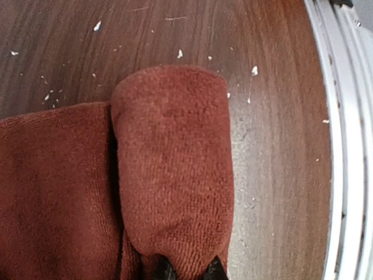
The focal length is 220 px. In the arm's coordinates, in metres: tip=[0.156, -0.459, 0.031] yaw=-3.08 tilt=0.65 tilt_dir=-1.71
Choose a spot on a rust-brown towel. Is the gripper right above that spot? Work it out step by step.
Rust-brown towel: pixel (168, 167)
Spot straight below the gripper: (183, 249)
Gap right in the image ≈ -0.010 m
Gap up in the image ≈ 0.043 m
Image right, in the arm's axes = (cos(yaw), sin(yaw)) = (cos(-3.08), sin(-3.08)) = (-0.998, -0.062)
Image up, in the arm's axes = (-sin(yaw), cos(yaw)) = (0.062, -0.998)
Move = gap right * image right + gap up * image up = -0.010 * (-0.998, -0.062) + 0.043 * (0.062, -0.998) = (0.013, -0.042) m
New position = tip + move = (0.156, -0.459) + (0.013, -0.042) = (0.169, -0.501) m
Distance to move = sqrt(0.013^2 + (-0.042)^2) = 0.044 m
Lined up (within 0.02 m)? 0.044 >= 0.02, so no
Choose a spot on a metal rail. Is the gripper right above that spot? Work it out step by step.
Metal rail: pixel (347, 148)
Spot straight below the gripper: (183, 249)
Gap right in the image ≈ 0.134 m
Gap up in the image ≈ 0.064 m
Image right, in the arm's axes = (cos(yaw), sin(yaw)) = (cos(-3.08), sin(-3.08)) = (-0.998, -0.062)
Image up, in the arm's axes = (-sin(yaw), cos(yaw)) = (0.062, -0.998)
Move = gap right * image right + gap up * image up = 0.134 * (-0.998, -0.062) + 0.064 * (0.062, -0.998) = (-0.130, -0.072) m
New position = tip + move = (0.156, -0.459) + (-0.130, -0.072) = (0.026, -0.531) m
Distance to move = sqrt((-0.130)^2 + (-0.072)^2) = 0.149 m
Lined up (within 0.02 m)? 0.149 >= 0.02, so no
